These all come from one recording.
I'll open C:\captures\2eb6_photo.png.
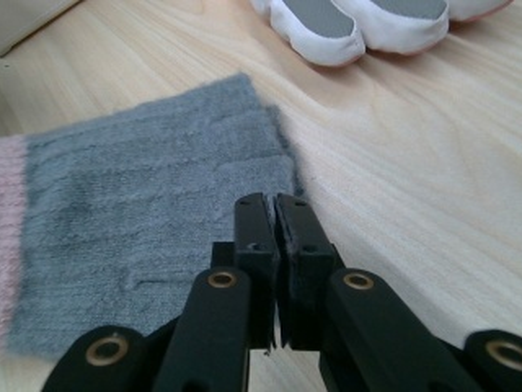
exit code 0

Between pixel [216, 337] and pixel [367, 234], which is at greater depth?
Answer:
pixel [367, 234]
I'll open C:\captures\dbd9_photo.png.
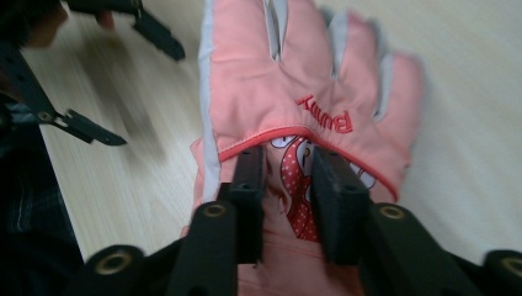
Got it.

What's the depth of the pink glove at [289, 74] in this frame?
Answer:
about 0.107 m
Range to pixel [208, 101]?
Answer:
about 0.112 m
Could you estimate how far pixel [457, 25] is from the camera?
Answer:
about 0.181 m
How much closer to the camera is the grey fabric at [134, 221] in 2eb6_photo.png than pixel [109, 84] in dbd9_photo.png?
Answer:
0.114 m
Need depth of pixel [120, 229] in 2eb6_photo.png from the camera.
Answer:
about 0.122 m
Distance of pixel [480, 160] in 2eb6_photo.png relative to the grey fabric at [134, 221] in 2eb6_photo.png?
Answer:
about 0.132 m
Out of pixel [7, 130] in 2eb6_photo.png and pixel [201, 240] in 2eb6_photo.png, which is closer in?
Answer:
pixel [201, 240] in 2eb6_photo.png
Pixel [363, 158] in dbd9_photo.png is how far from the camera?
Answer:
about 0.107 m
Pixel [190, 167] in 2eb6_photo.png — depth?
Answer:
about 0.138 m
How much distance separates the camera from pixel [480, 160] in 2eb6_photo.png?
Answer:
about 0.141 m
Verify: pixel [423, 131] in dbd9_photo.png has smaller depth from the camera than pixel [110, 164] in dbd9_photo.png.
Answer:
yes
